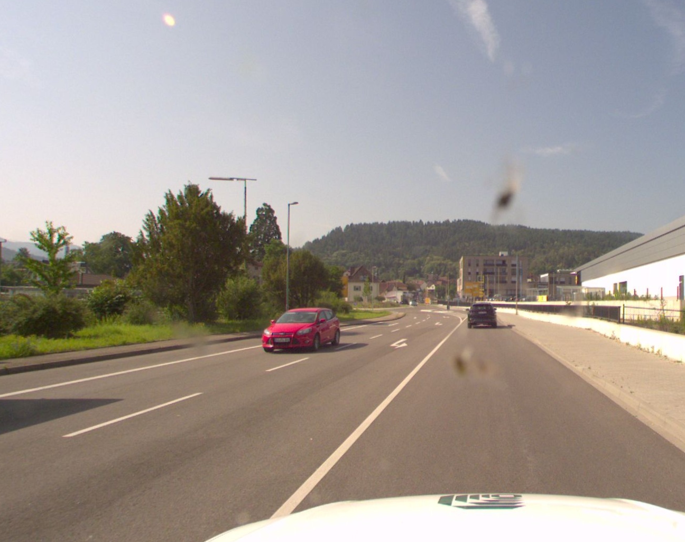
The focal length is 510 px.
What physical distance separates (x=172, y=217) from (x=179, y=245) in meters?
1.65

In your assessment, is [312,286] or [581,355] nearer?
[581,355]

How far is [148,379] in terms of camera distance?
41.8 feet

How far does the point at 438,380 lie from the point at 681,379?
4696mm

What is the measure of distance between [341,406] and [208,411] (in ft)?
6.31

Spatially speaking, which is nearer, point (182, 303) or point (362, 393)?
point (362, 393)

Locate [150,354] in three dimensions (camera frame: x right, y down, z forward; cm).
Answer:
(-637, 296, 2022)

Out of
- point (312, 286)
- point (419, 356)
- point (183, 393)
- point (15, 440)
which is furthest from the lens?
point (312, 286)

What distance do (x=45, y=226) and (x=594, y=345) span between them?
96.5ft

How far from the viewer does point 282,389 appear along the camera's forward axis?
32.8 feet

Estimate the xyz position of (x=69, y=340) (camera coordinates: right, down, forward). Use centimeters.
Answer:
(-910, 250, 2088)

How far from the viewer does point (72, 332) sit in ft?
72.8

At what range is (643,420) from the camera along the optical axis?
19.3 ft

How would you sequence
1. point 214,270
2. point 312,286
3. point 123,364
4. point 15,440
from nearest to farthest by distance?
point 15,440, point 123,364, point 214,270, point 312,286

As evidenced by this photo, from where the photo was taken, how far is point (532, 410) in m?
6.78

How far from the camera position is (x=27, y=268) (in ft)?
104

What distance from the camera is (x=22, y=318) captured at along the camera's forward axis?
71.2 feet

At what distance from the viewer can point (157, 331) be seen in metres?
24.5

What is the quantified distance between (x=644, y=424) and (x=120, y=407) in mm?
7789

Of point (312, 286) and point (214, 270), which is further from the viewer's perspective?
point (312, 286)

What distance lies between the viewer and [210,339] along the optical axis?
2549 centimetres

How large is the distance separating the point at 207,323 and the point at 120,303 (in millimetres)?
5160

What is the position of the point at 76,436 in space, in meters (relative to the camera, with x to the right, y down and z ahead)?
(-3.06, 1.99, 7.10)
